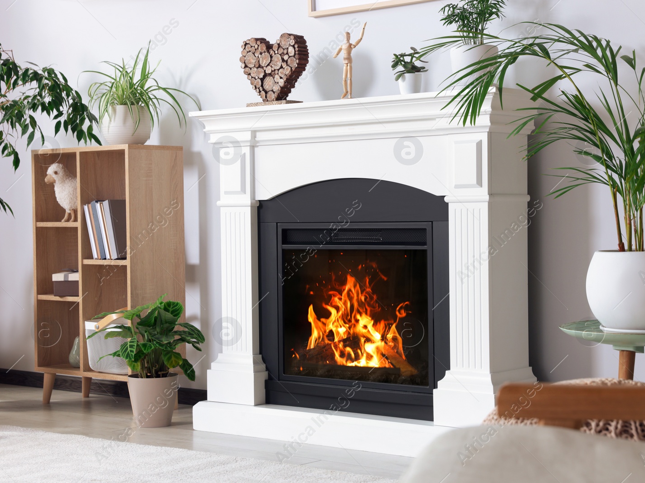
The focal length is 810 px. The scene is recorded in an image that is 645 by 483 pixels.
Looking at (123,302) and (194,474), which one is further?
(123,302)

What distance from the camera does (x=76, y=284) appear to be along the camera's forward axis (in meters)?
4.13

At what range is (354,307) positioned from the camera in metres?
3.37

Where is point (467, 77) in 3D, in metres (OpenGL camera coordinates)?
(0.55, 0.62, -3.06)

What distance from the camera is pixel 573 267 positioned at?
310 centimetres

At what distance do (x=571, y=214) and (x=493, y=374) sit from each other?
0.68m

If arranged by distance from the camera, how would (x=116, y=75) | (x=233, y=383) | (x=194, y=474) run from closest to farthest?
1. (x=194, y=474)
2. (x=233, y=383)
3. (x=116, y=75)

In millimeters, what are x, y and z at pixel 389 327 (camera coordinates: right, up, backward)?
(270, -347, -3285)

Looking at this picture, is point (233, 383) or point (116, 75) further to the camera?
point (116, 75)

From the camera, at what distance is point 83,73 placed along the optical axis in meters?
4.41

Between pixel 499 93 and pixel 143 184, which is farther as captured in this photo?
pixel 143 184

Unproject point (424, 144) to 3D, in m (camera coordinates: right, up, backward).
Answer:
(0.39, 0.37, -3.10)

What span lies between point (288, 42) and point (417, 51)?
597 millimetres

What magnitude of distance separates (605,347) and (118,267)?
2.47 meters

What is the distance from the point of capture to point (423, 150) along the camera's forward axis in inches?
122

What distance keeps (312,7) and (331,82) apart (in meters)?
0.35

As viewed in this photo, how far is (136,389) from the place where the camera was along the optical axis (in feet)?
11.6

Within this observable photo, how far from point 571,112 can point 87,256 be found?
8.28 ft

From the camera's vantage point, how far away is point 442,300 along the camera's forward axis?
10.2 ft

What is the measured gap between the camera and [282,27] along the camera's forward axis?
376cm

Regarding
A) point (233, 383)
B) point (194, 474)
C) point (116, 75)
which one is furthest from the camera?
point (116, 75)

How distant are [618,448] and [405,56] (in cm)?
276

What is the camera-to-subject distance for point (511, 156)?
304 centimetres
